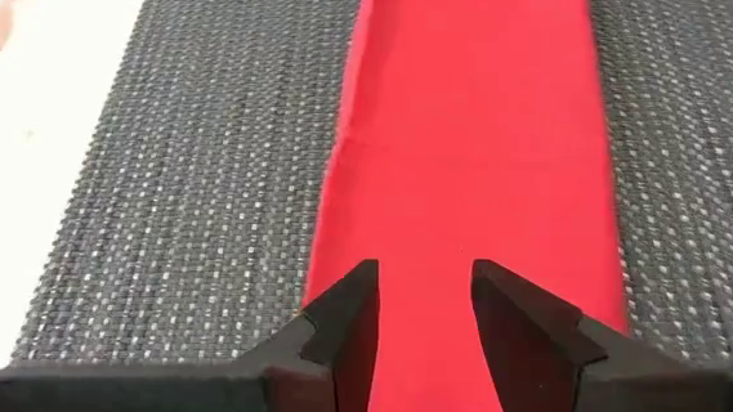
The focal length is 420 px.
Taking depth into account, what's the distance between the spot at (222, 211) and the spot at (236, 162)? 2.5 centimeters
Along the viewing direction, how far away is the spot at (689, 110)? 17.8 centimeters
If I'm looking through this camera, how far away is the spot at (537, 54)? 19.0 centimeters
